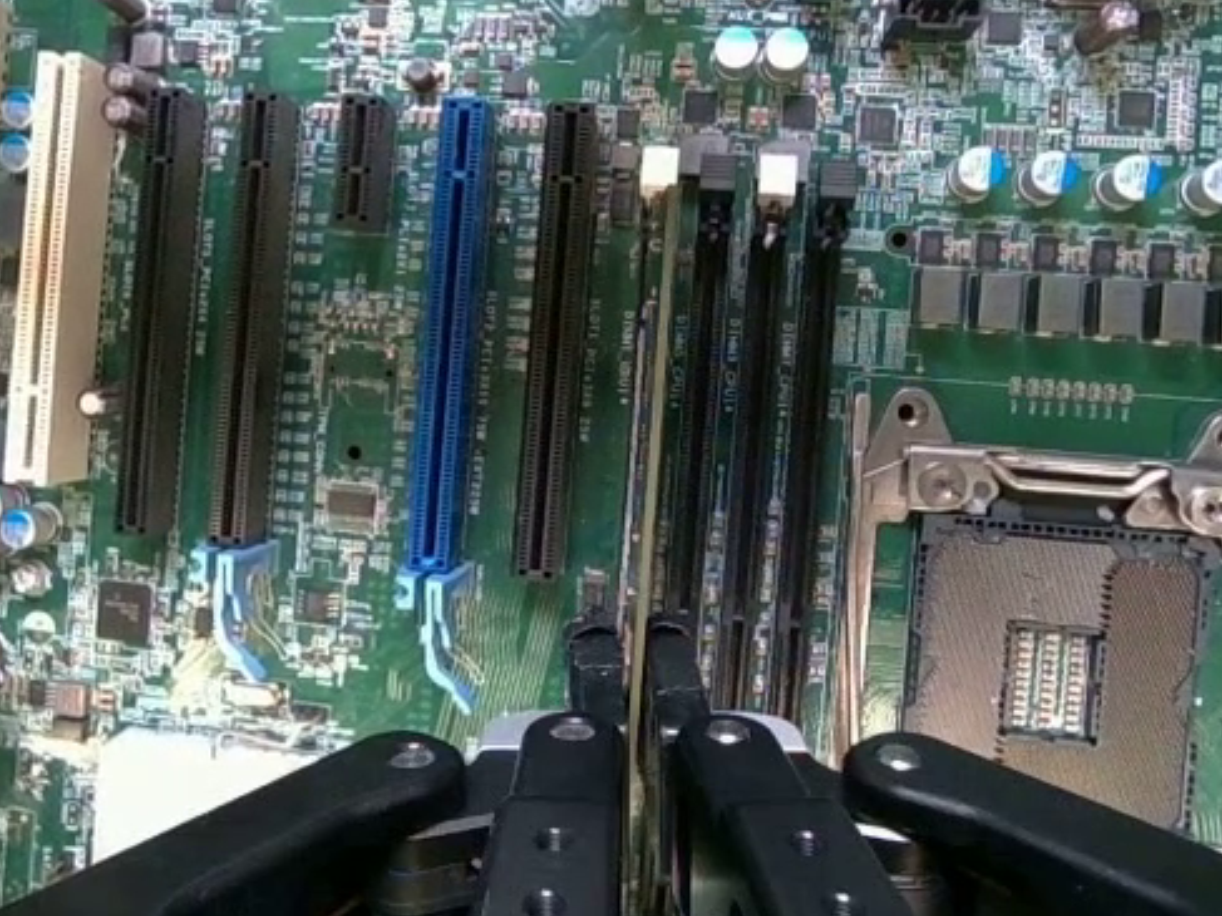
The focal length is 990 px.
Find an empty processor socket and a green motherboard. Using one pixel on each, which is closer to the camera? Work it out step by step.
Empty processor socket: pixel (1065, 618), depth ≈ 17.9 cm
Green motherboard: pixel (352, 392), depth ≈ 20.0 cm
Compare the depths: 17.9 < 20.0
Closer to the camera: empty processor socket
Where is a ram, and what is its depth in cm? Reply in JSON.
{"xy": [643, 392], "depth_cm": 18.9}
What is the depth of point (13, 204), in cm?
20.6
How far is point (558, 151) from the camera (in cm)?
18.8
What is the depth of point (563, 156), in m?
0.187
